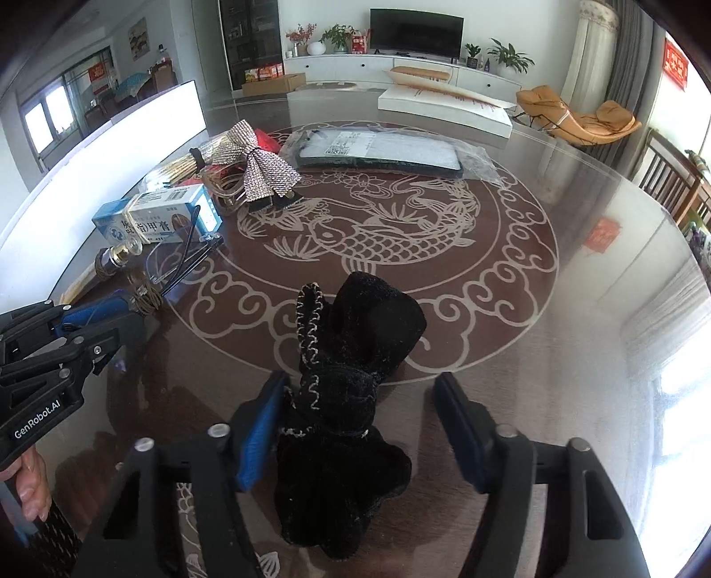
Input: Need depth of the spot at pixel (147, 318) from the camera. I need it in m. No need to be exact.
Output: 0.15 metres
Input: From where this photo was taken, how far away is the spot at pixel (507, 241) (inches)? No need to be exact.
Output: 7 inches
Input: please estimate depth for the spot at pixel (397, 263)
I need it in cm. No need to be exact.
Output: 17 centimetres
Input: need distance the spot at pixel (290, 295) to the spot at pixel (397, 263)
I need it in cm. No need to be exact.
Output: 7 centimetres
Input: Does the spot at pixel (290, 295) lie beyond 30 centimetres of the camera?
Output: no
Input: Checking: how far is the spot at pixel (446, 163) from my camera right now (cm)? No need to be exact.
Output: 23 centimetres
